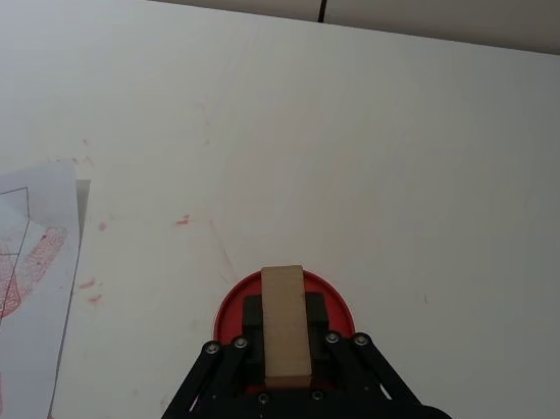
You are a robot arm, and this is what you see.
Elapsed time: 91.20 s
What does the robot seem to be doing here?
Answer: Moving a block over a red round object
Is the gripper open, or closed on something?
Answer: It is closed on a tan, wood-like block.
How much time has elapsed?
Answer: 91.20 s
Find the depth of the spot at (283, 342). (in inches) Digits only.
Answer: 6
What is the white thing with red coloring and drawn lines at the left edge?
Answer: It is a sheet of paper with a drawing on it.
